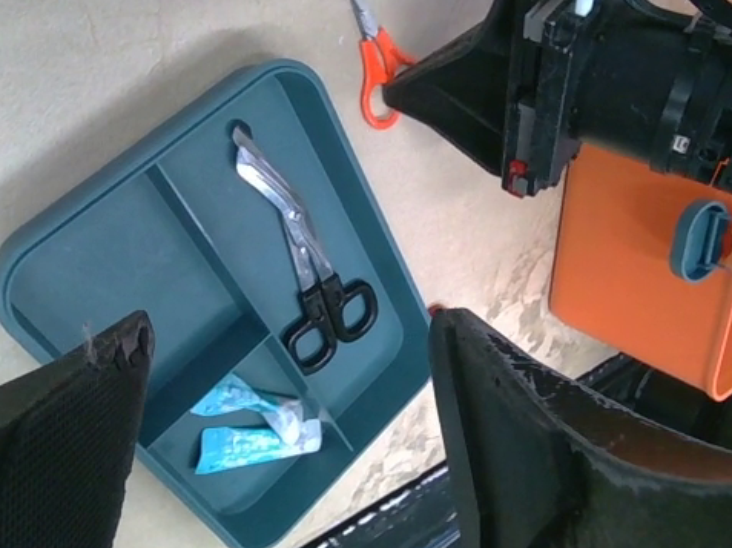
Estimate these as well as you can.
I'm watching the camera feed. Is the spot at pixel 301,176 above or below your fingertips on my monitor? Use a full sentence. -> In the photo, the spot at pixel 301,176 is above the fingertips.
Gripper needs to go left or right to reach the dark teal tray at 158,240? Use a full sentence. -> To grasp the dark teal tray at 158,240, the jaws have to slide left.
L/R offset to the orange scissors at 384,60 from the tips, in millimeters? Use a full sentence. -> The side-to-side move that centers the gripper on the orange scissors at 384,60 is 31 mm to the right.
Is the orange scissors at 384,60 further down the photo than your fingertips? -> No.
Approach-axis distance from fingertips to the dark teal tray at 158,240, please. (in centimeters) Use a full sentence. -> The approach depth from the fingertips to the dark teal tray at 158,240 is about 10.2 cm.
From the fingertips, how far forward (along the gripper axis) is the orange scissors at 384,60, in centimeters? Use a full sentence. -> The forward offset of the orange scissors at 384,60 from the gripper's fingertips along the tool axis is 20.3 cm.
